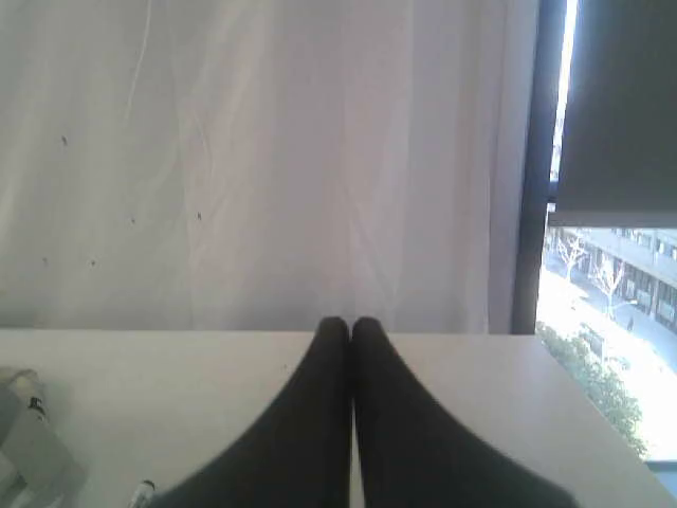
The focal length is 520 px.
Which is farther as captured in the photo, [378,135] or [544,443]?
[378,135]

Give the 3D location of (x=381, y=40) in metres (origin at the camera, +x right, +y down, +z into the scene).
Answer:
(0.057, -0.249, 0.688)

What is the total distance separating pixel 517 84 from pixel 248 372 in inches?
20.60

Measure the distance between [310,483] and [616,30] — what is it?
0.932 meters

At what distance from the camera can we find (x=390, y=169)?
0.735 meters

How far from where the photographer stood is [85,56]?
695 mm

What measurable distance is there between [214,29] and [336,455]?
699 millimetres

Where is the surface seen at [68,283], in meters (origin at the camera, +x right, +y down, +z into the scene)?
(-0.400, 0.078, 0.782)

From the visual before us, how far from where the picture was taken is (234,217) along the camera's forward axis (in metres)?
0.752

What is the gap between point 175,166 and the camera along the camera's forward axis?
732 millimetres

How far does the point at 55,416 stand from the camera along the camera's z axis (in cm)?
55.0

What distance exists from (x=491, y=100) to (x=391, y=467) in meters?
0.714

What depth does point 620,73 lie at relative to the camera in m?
0.835

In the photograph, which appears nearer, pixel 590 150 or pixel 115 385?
pixel 115 385

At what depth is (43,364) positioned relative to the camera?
0.663 m

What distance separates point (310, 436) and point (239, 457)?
1.0 centimetres

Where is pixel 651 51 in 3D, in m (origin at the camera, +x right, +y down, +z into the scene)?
(0.492, -0.281, 0.825)

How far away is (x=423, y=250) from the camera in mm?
771

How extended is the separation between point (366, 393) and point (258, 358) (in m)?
0.635

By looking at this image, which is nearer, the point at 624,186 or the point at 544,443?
the point at 544,443

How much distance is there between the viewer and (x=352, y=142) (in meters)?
0.723
